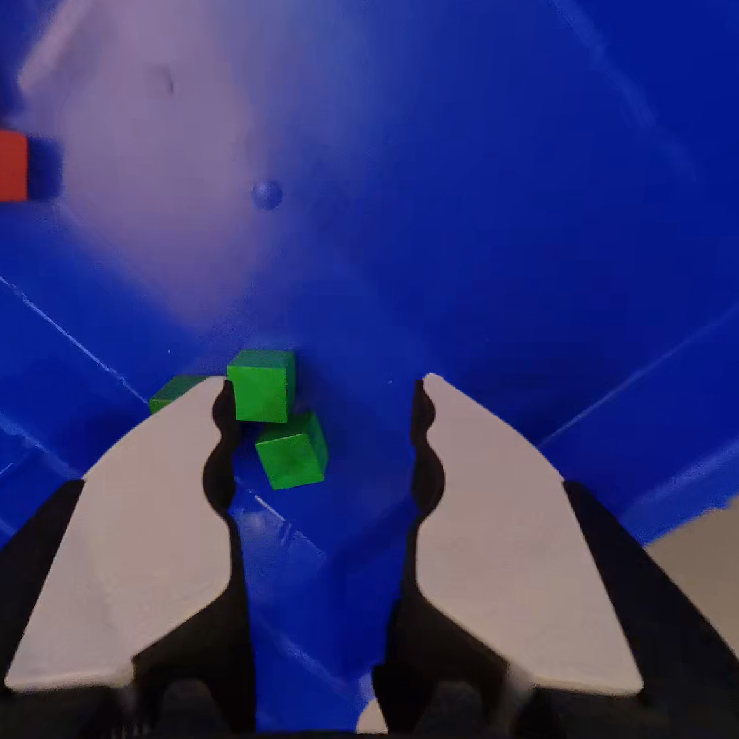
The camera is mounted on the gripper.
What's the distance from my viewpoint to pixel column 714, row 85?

133 millimetres

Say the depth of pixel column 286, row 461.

177 millimetres

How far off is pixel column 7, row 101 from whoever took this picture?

164 millimetres

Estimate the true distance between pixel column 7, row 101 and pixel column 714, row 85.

199 millimetres

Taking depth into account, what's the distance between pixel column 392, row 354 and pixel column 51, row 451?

118 millimetres

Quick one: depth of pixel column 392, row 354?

186 millimetres

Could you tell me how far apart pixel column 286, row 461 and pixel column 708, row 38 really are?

153 millimetres

